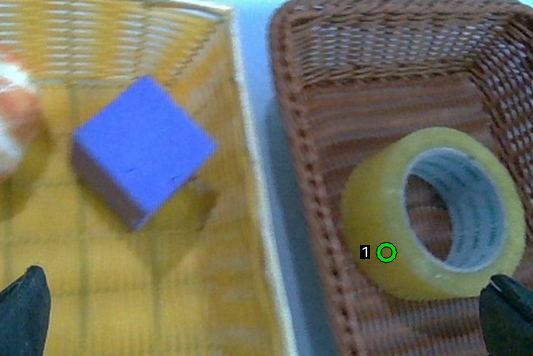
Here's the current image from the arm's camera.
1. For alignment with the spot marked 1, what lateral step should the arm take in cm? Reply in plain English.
Roughly 9.9 centimeters right for the spot marked 1.
